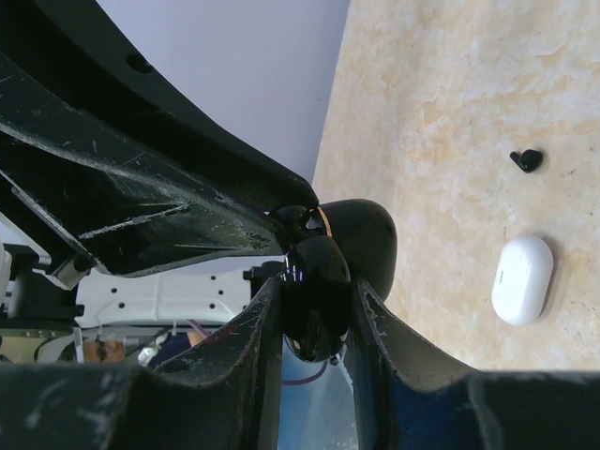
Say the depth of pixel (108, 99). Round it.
15 cm.

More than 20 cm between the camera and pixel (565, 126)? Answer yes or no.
Yes.

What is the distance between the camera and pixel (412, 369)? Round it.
Looks like 7 cm.

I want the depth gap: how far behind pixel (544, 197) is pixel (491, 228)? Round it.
I'd say 5 cm.

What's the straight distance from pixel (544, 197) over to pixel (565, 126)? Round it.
approx 5 cm

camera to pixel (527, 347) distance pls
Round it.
Close to 29 cm.

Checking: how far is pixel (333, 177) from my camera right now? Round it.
It's roughly 68 cm from the lens.

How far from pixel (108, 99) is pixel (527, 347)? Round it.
Best guess: 31 cm.

